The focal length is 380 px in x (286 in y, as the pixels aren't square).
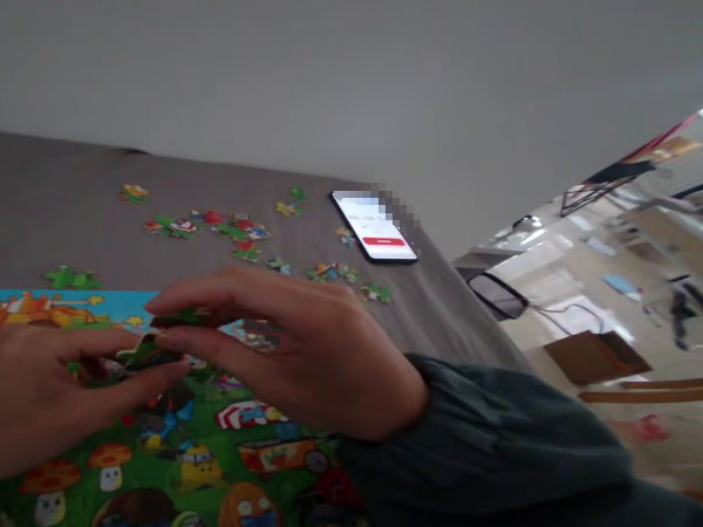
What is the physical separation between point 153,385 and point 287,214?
352 mm

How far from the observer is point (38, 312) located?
0.707 feet

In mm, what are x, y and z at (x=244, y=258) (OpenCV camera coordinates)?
(-107, -8, 377)

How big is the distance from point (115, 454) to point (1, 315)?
146 millimetres

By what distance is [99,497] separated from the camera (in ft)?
0.538

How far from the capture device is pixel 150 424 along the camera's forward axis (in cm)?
20.7

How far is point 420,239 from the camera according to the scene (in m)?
0.583

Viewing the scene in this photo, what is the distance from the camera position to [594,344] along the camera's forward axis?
194.9 centimetres

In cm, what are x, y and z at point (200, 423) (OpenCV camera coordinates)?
(-9.7, 14.4, 22.8)

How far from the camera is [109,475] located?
0.173m

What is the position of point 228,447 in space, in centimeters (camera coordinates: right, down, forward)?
(-7.7, 16.3, 22.8)

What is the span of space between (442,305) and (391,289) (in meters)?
0.068

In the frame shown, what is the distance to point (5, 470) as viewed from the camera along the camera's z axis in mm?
108

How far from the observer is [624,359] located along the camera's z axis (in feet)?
6.140

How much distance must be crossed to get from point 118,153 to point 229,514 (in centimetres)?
46.5

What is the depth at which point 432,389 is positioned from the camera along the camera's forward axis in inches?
6.76
